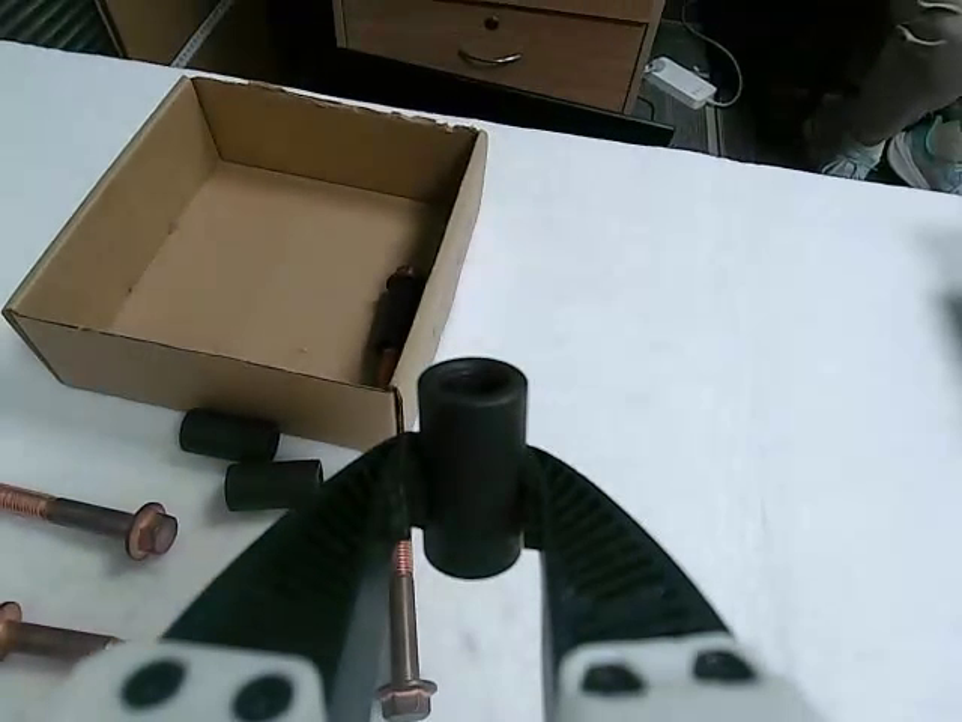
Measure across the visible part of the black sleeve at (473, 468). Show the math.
Actual size ≈ 1.7 cm
Edge pixels: (426, 468), (520, 468)
Size in pixels = 520 - 426 = 94 px
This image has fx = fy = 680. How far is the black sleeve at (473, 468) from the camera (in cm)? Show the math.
Depth = focal length · actual size / size in pixels = 680 · 1.7 / 94 = 12.3 cm
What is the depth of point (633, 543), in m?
0.10
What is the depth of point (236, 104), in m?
0.34
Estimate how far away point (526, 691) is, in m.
0.24
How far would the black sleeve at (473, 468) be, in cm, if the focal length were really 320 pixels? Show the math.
Depth = focal length · actual size / size in pixels = 320 · 1.7 / 94 = 5.8 cm
